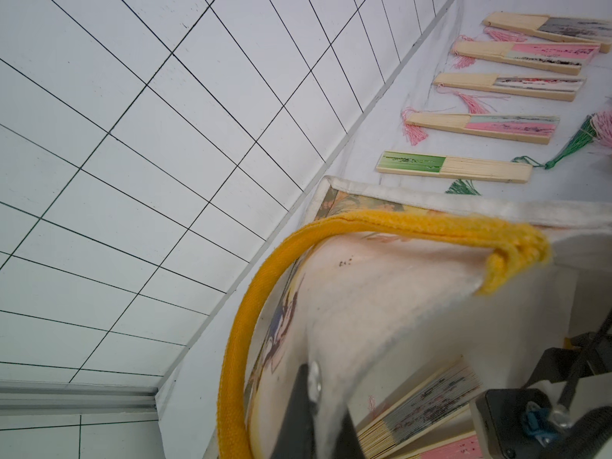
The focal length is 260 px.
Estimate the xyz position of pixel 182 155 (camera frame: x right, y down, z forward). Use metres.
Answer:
(-0.190, -0.108, 0.405)

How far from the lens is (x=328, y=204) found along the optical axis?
463mm

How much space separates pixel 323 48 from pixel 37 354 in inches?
25.67

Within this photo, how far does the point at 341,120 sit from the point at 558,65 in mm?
332

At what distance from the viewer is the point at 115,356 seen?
0.47 metres

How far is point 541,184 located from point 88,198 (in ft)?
1.90

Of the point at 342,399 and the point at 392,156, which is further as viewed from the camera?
the point at 392,156

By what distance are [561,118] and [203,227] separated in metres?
0.55

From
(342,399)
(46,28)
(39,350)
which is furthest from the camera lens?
(39,350)

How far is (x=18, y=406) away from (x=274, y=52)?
62.7cm

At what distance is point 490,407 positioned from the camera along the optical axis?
0.14 m

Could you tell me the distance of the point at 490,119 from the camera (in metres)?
0.36

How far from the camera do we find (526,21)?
15.43 inches

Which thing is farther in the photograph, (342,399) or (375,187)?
(375,187)

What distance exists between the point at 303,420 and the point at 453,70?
1.770 feet

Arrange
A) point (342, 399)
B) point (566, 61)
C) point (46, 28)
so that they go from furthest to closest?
point (566, 61) > point (46, 28) > point (342, 399)

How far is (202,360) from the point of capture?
1.565 feet

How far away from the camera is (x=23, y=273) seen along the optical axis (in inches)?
13.94

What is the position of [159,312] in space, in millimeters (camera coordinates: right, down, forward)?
(-271, 144, 486)

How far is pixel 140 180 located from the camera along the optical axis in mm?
387

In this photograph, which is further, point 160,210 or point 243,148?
point 243,148

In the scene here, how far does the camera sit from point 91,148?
1.120 feet

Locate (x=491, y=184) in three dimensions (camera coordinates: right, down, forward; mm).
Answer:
(241, -54, 328)
